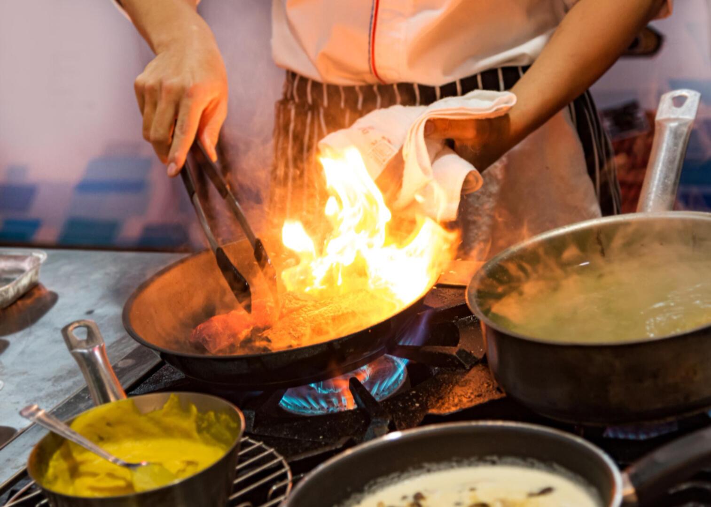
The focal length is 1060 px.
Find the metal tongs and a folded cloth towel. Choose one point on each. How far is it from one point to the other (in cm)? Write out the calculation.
Metal tongs: at (238, 211), depth: about 114.5 cm
Folded cloth towel: at (418, 151), depth: about 114.8 cm
Gap across the image: about 20.5 cm
Depth gap = 114.8 - 114.5 = 0.3 cm
Total distance = sqrt(gap across the image^2 + depth gap^2) = sqrt(20.5^2 + 0.3^2) = 20.5 cm
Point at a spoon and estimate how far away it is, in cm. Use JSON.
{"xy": [138, 470], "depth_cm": 83.5}
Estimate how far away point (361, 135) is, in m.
1.201
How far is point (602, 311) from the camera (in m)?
0.962
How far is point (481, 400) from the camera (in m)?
0.957
